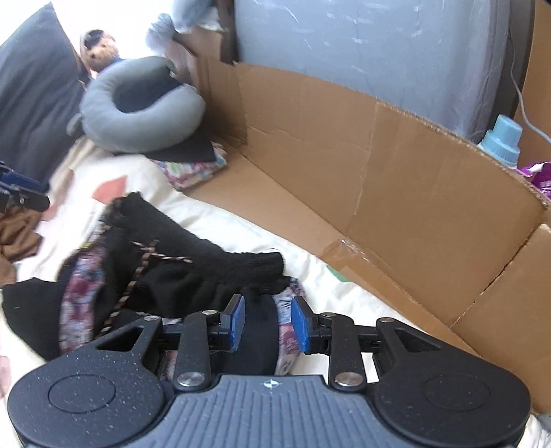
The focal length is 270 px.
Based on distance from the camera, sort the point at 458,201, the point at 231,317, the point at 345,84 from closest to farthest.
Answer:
the point at 231,317, the point at 458,201, the point at 345,84

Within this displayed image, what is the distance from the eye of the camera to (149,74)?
0.48 m

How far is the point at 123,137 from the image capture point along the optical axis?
0.42 m

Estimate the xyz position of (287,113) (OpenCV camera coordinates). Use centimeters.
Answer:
(1.9, -17.0, 39.3)

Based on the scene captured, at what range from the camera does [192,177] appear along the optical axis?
49.0 cm

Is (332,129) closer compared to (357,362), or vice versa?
(357,362)

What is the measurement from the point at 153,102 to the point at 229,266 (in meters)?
0.40

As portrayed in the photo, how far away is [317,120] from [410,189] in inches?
6.22

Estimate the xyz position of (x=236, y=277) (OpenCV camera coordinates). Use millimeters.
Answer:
(-45, 61, 302)

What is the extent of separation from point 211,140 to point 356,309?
1.443 ft

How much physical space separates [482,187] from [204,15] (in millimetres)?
534

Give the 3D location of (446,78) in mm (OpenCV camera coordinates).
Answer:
(188, -164, 222)

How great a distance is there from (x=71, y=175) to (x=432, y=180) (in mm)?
633

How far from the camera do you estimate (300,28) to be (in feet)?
1.03

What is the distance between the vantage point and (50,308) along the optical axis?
22.1 centimetres

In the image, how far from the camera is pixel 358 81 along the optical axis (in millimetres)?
298

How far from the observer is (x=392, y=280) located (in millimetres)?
343

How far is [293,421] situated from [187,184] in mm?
486

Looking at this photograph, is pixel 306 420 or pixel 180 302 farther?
pixel 180 302

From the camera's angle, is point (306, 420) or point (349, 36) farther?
point (349, 36)

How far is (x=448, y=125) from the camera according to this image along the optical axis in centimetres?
25.6

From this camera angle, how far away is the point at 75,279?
246mm

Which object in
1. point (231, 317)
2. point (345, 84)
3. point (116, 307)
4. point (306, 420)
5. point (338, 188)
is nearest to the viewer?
point (306, 420)
